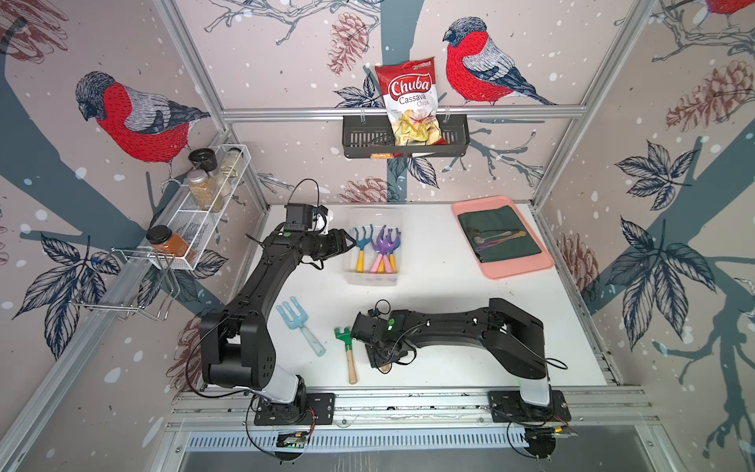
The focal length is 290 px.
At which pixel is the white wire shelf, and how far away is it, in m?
(206, 192), 0.729 m
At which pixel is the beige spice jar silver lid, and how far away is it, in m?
(208, 196), 0.736 m
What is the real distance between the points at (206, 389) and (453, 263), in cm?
84.8
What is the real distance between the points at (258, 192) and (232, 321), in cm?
84.9
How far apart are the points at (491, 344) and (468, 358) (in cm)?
42.8
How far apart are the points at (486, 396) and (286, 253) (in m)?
0.654
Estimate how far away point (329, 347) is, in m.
0.852
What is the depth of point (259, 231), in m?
1.213
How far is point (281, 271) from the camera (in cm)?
55.3
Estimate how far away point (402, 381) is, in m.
0.789
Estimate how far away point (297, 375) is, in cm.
66.0
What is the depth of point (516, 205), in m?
1.222
